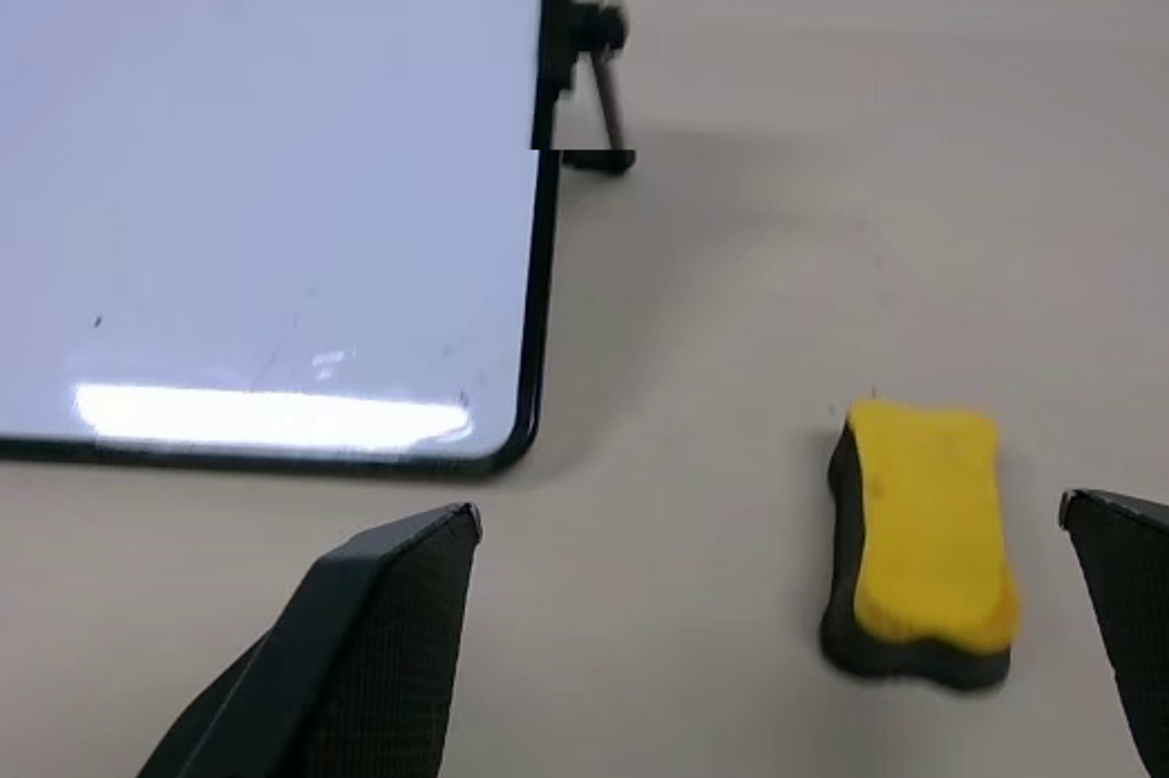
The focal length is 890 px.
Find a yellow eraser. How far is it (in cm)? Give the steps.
Location: (926, 598)
Opposite edges: (836, 540), (1003, 547)
Span in the image = sqrt((1003 - 836)^2 + (547 - 540)^2) = 167 px
Actual span: about 3.4 cm
Distance from the camera = focal length * actual span / span in the image = 890 * 3.4 / 167 = 18.1 cm
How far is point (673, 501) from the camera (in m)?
0.21
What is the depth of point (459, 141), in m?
0.21
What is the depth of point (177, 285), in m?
0.20
